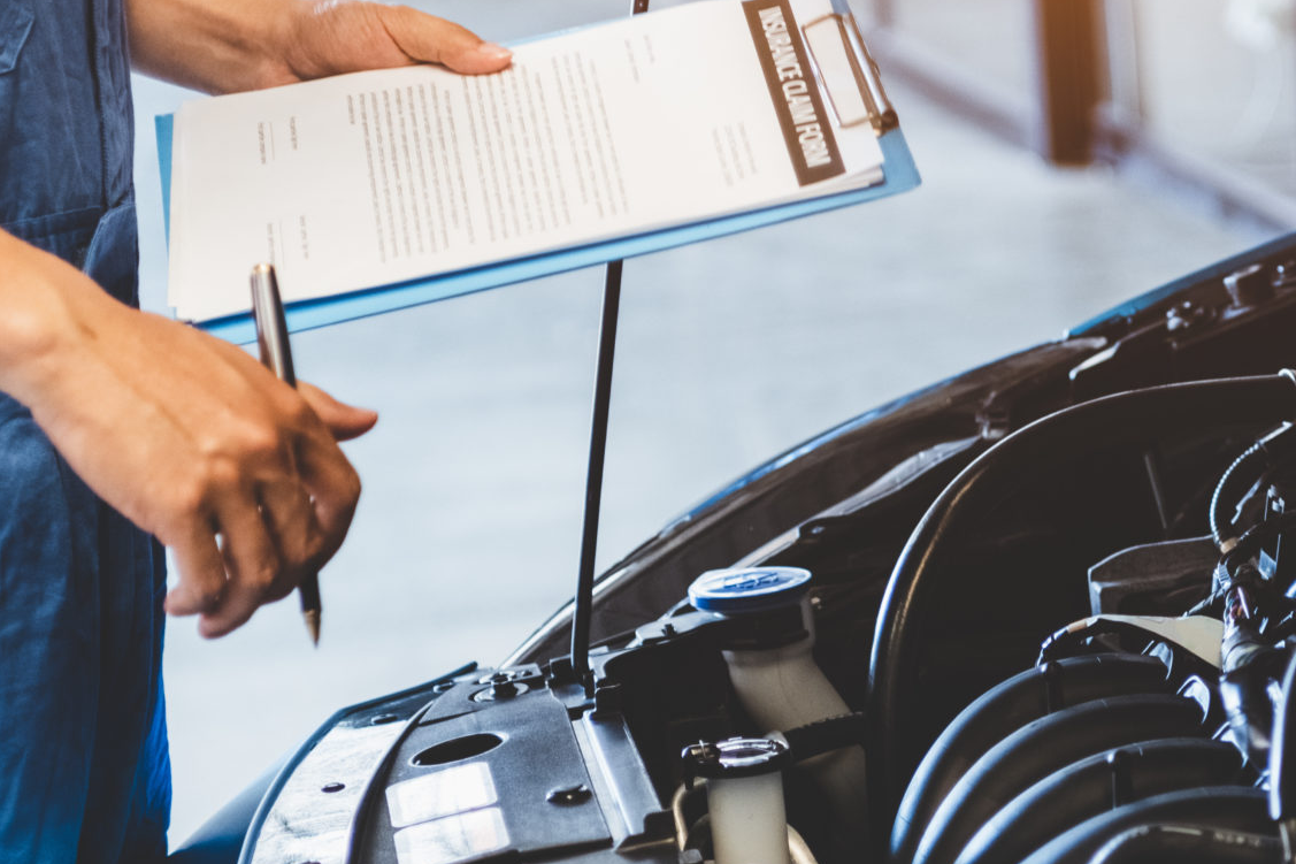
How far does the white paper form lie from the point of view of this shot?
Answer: 5.1 ft
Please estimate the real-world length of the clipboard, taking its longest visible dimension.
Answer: 0.9 ft
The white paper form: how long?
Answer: 0.9 ft
